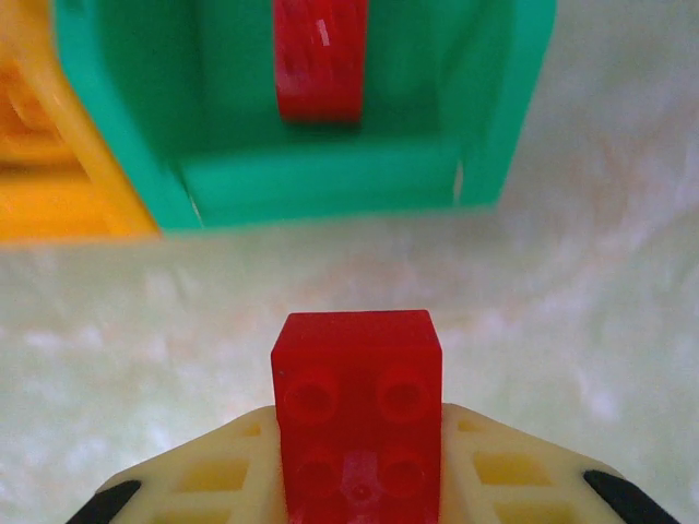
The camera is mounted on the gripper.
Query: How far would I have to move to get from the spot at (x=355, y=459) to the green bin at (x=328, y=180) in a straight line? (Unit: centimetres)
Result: 9
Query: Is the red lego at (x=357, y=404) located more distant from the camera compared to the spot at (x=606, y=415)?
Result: no
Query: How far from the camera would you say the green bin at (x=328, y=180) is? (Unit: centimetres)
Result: 14
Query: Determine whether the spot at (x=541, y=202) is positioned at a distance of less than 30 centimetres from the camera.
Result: yes
